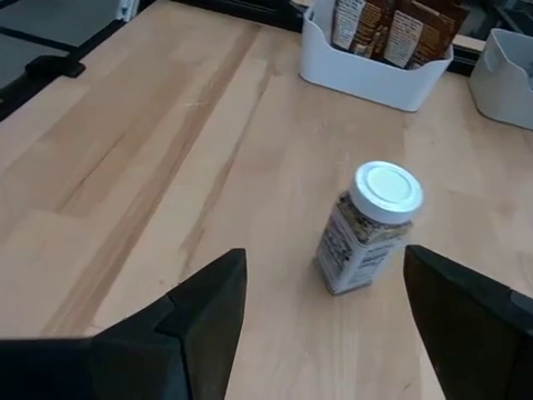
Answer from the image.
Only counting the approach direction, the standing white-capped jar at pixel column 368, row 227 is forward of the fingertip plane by 12 centimeters.
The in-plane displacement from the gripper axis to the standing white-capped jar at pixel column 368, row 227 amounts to 4 centimeters to the right and 4 centimeters down.
